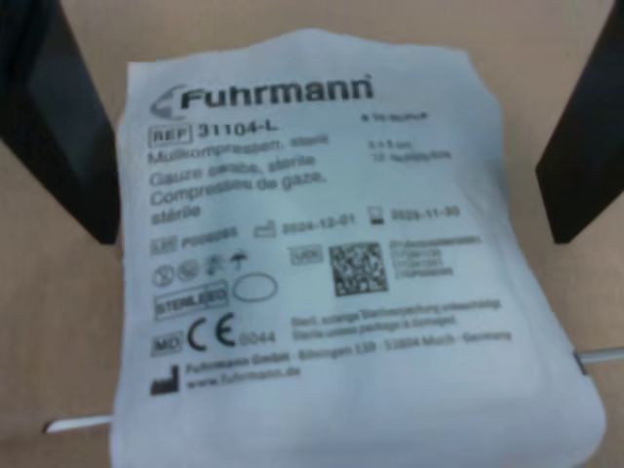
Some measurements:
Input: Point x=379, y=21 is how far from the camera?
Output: 17 centimetres.
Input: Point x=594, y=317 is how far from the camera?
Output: 13 centimetres.
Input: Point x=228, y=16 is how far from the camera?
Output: 16 centimetres.
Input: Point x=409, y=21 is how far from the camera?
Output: 18 centimetres.
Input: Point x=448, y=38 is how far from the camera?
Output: 17 centimetres.
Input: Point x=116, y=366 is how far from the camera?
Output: 11 centimetres.
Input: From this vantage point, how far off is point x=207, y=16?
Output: 16 centimetres.
